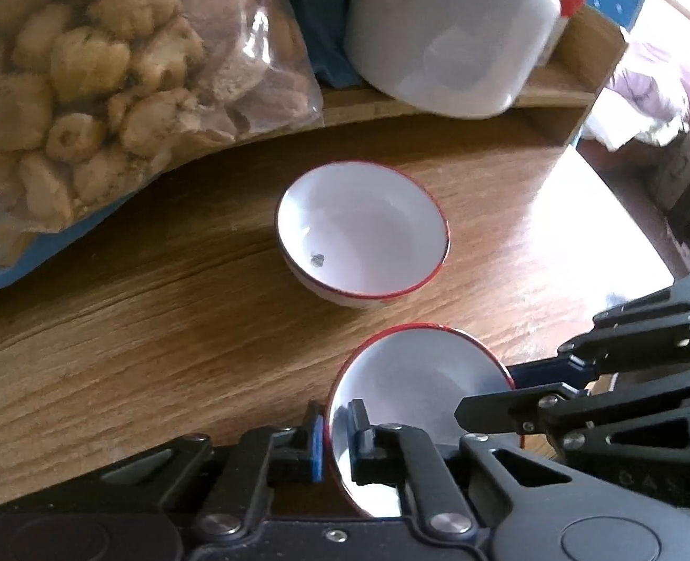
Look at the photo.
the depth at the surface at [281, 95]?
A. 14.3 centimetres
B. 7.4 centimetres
A
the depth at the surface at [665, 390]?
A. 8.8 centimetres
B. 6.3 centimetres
A
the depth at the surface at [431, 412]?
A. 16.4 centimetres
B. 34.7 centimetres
A
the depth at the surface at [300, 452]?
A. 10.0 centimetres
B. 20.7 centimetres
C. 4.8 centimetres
A
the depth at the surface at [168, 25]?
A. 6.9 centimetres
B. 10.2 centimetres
B
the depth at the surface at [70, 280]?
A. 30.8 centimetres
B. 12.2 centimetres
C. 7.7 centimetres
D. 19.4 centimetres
D
